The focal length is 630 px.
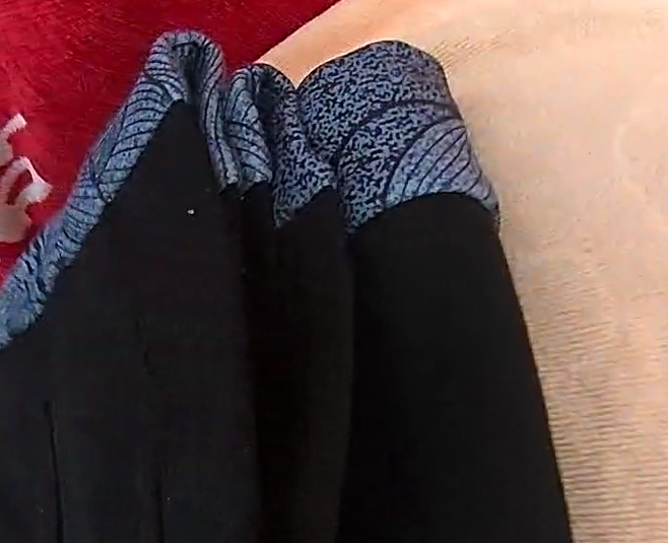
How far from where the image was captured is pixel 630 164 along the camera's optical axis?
0.143m

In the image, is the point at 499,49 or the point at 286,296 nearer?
the point at 286,296

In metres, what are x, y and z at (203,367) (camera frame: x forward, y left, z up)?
(0.127, 0.027, -0.020)

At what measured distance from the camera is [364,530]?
0.382ft

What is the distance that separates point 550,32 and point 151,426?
0.497 feet

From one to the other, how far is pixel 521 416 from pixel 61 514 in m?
0.139

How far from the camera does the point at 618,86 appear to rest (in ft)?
0.486

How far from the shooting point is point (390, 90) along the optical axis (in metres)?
0.149

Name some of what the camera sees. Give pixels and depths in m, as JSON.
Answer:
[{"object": "pants", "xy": [418, 462], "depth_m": 0.117}]

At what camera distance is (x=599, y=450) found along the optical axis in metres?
0.132

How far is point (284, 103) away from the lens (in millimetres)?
155

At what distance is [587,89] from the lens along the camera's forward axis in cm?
15.5

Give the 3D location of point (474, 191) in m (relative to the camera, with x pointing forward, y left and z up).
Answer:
(0.136, -0.031, 0.019)

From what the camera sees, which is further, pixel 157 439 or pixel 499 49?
pixel 499 49

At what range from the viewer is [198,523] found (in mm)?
116

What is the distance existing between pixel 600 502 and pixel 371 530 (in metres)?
0.056

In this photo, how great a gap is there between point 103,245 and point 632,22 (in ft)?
0.517

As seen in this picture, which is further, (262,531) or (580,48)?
(580,48)
